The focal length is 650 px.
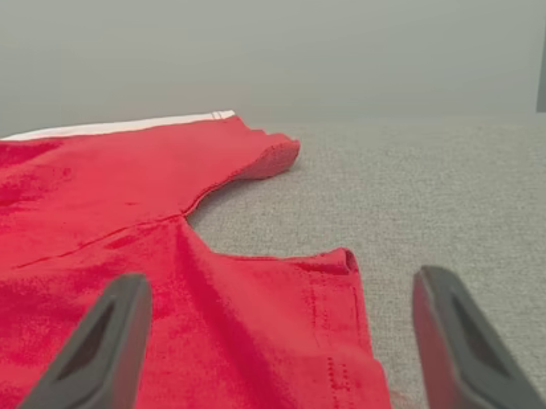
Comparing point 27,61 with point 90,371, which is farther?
point 27,61

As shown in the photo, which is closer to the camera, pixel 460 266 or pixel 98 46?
pixel 460 266

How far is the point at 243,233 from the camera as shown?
1.070ft

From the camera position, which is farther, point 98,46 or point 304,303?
point 98,46

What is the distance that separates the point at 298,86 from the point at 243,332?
1.833 ft

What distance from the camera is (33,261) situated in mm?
307

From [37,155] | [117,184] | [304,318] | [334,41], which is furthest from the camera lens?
[334,41]

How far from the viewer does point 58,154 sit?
1.283ft

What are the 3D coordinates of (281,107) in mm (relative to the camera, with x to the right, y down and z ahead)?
(9, -114, 776)

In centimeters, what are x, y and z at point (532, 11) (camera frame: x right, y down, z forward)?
(27.3, -20.4, 69.6)

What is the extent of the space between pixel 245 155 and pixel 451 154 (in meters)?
0.12

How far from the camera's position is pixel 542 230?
307 millimetres

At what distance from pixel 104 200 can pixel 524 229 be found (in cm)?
21.8

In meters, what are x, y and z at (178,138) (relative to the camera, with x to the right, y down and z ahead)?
(-0.063, -0.043, 0.430)

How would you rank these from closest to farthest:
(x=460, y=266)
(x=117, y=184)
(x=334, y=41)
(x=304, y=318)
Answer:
(x=304, y=318) < (x=460, y=266) < (x=117, y=184) < (x=334, y=41)

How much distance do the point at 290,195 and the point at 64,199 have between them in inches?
4.97

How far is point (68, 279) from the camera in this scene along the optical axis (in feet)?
0.88

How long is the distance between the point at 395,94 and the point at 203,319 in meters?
0.55

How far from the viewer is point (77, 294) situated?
26.6 cm

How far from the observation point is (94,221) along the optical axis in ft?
1.10

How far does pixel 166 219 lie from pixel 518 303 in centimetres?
16.5

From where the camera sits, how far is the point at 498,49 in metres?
0.72

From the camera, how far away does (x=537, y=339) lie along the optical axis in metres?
0.24
